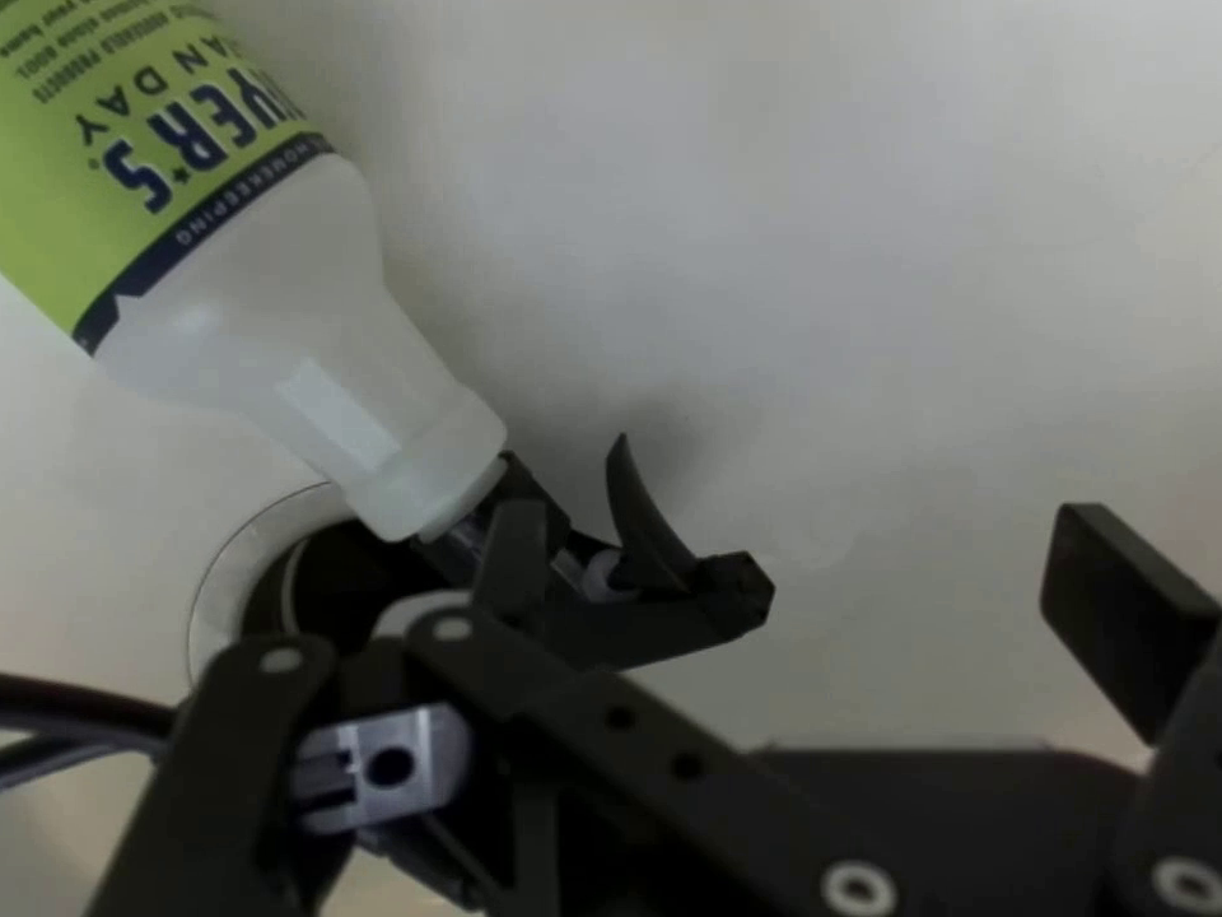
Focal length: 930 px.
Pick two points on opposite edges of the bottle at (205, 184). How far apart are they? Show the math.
Physical size ≈ 6.3 cm
Edge pixels: (69, 333), (288, 95)
Apparent size = √((288 - 69)² + (333 - 95)²) = 323 px
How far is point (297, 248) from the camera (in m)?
0.183
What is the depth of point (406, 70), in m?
0.228
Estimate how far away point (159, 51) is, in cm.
17.0
